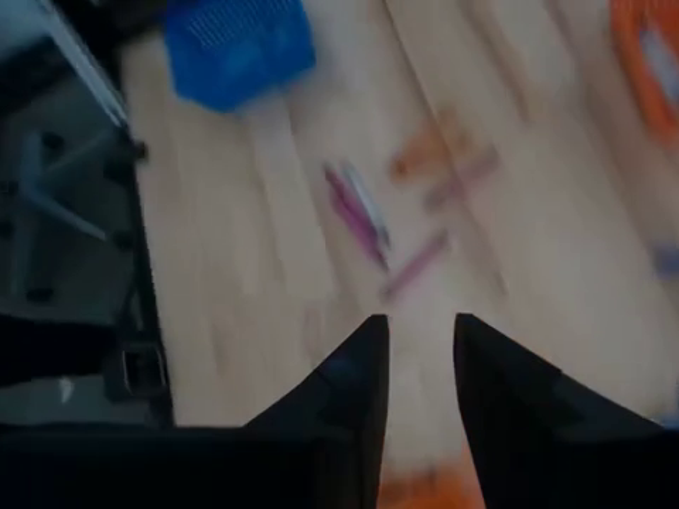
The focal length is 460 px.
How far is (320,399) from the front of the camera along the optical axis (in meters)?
0.066

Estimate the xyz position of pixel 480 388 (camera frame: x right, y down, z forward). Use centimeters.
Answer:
(2.7, 2.5, 8.5)

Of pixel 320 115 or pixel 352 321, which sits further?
pixel 320 115

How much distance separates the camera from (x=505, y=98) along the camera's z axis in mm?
414

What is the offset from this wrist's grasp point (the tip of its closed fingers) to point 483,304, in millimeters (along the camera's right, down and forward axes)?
(101, 23, 269)

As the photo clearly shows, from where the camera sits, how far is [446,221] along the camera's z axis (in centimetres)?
40.6

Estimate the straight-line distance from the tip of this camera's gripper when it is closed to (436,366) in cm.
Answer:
28.7

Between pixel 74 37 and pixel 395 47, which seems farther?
pixel 74 37

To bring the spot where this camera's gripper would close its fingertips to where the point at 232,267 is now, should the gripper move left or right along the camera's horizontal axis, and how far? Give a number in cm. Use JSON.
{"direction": "left", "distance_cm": 12.5}

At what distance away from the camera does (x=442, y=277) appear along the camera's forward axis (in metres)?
0.395

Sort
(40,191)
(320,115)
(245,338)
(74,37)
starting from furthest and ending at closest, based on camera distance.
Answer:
(40,191) → (74,37) → (320,115) → (245,338)

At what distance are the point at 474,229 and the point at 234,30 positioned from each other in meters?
0.364

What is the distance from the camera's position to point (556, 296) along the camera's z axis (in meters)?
0.358

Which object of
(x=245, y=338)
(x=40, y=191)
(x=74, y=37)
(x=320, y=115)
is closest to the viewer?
(x=245, y=338)

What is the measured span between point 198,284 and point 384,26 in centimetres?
33.1

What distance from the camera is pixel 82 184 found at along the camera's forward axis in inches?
68.48

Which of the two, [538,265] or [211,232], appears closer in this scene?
[538,265]

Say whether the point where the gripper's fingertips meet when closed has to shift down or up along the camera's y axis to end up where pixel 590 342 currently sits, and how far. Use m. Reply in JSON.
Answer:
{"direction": "down", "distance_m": 0.049}

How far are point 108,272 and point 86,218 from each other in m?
0.223

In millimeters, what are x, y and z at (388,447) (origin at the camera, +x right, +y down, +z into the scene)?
(41, 159, 376)

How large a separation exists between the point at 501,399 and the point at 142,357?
0.434 m

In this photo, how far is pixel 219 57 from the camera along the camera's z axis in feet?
1.791

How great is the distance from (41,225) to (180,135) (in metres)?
1.535

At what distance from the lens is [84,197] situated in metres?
1.718

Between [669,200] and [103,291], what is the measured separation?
1.643 meters

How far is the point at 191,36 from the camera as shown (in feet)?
1.736

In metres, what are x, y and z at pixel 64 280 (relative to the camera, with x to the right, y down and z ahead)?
(-0.956, 0.092, 1.672)
